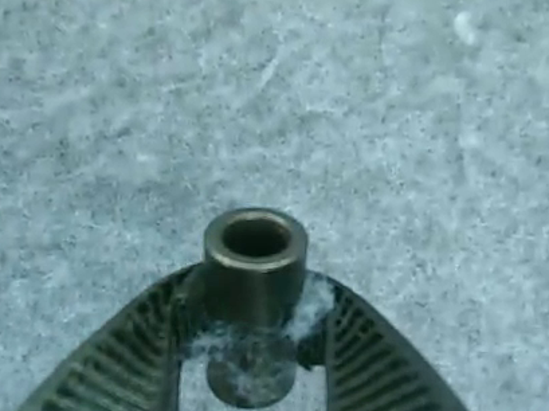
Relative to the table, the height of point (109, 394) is 7 centimeters.
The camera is 16 centimeters above the table.
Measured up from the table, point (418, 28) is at 0 centimeters.
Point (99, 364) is 7 centimeters above the table.
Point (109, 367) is 7 centimeters above the table.
